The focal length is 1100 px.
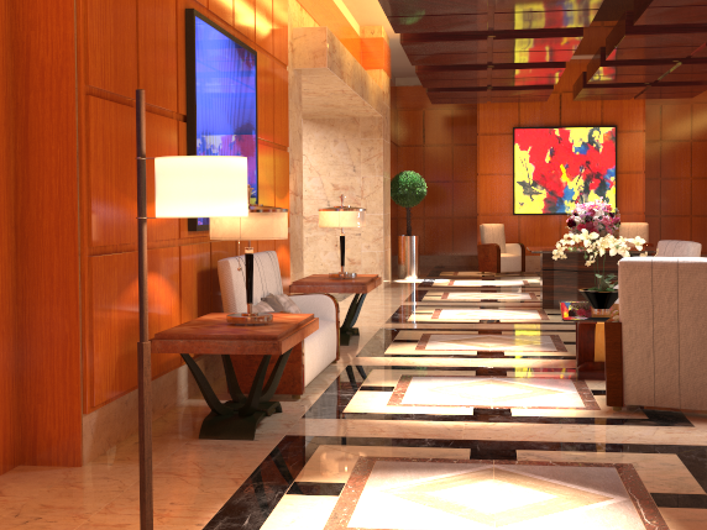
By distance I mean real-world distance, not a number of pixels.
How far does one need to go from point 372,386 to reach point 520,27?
594 centimetres

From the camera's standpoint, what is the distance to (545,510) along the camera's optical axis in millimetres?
4613

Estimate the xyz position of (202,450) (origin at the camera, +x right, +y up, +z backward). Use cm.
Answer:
(-80, -98, -576)

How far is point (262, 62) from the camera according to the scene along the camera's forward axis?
957 cm

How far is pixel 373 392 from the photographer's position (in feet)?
24.9

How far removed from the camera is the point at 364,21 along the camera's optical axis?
16975 millimetres

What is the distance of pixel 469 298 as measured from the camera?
15533mm

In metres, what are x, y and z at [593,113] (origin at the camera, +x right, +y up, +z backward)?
(4.70, 2.98, -21.64)

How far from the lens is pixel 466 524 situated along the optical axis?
14.5ft

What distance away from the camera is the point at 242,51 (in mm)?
8552

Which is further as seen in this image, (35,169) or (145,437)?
(35,169)

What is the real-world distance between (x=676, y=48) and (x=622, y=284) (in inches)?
330

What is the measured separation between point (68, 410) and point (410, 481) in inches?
67.8

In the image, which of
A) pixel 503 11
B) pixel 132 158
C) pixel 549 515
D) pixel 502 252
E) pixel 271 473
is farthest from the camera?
pixel 502 252

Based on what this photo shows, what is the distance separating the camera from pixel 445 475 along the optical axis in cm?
523

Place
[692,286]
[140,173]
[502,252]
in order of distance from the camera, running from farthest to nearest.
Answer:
[502,252], [692,286], [140,173]

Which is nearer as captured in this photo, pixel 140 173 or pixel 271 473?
pixel 140 173

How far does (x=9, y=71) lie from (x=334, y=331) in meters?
3.98

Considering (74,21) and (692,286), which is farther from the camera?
(692,286)

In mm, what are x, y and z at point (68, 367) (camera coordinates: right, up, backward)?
(-1409, -507, -5365)

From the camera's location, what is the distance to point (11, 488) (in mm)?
4964

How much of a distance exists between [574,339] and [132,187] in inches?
229

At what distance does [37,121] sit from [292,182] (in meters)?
6.05
